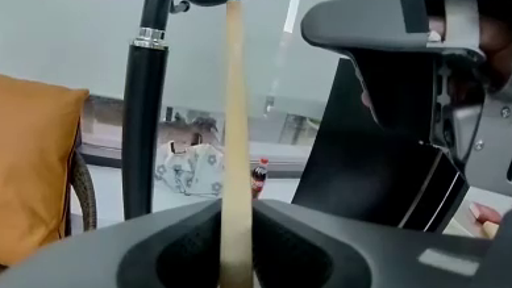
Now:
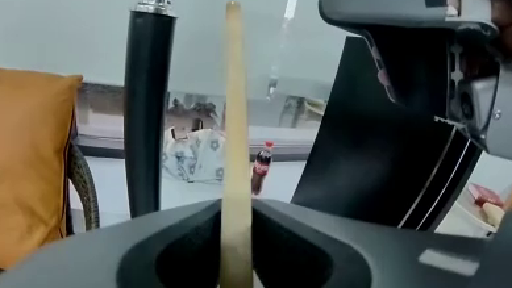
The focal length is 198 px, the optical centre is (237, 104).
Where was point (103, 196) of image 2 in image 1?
[101, 203]
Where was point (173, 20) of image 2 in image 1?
[165, 52]
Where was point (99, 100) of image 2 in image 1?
[104, 111]
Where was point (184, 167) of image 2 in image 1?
[182, 180]
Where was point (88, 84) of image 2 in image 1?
[95, 96]
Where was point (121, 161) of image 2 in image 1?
[119, 171]
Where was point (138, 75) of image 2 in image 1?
[135, 98]
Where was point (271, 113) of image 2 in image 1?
[271, 130]
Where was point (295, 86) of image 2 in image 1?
[291, 104]
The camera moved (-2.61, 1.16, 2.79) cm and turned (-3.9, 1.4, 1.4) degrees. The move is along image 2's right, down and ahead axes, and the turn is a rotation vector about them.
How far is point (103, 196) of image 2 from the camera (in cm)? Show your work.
Same point in image 1: (101, 203)
Lens distortion: too large to triangulate
Estimated depth ≈ 59.5 cm
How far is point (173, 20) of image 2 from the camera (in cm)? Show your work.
Same point in image 1: (165, 52)
Lens distortion: too large to triangulate
Estimated depth ≈ 19.2 cm
